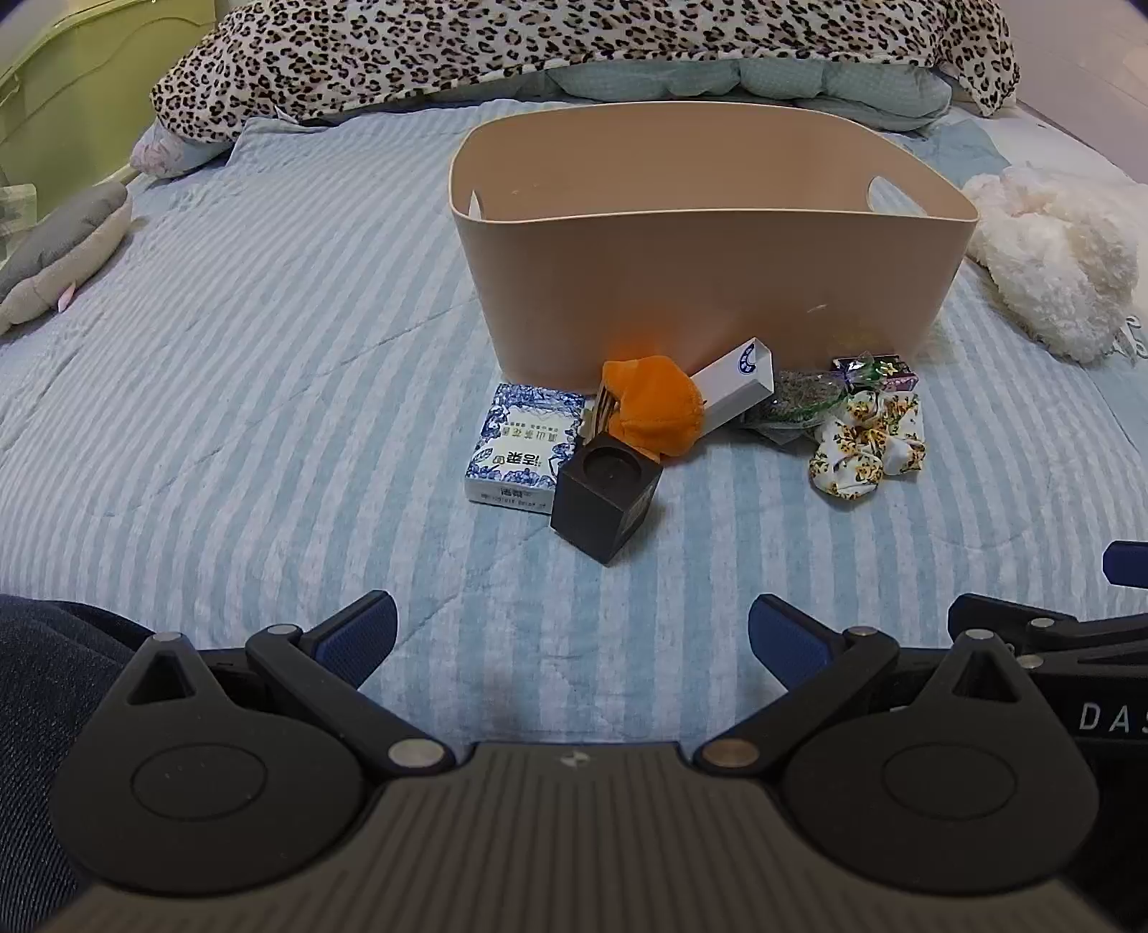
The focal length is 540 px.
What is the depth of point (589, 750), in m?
0.061
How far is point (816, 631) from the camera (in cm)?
10.4
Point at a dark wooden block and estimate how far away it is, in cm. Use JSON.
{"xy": [605, 498], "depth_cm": 20.7}
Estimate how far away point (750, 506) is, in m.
0.247
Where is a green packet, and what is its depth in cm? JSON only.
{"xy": [788, 402], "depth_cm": 24.2}
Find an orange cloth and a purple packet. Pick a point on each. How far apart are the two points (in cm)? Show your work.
Orange cloth: at (654, 413), depth ≈ 24.1 cm
Purple packet: at (872, 370), depth ≈ 26.1 cm
Offset in the image plane ≈ 13.2 cm
Depth offset = 26.1 − 24.1 = 2.0 cm
Distance = √(offset in the image plane² + depth offset²) = √(13.2² + 2.0²) = 13.4 cm
